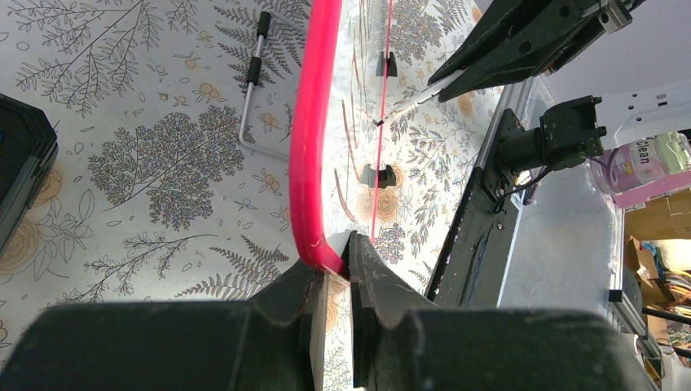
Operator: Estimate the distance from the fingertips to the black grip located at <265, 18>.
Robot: 0.290 metres
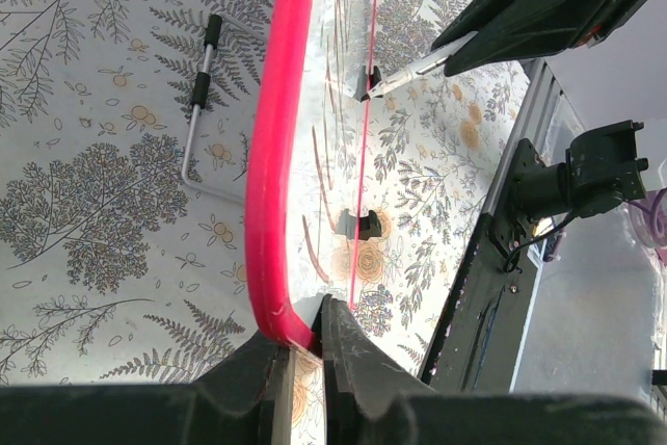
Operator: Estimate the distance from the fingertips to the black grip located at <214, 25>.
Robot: 0.290 metres
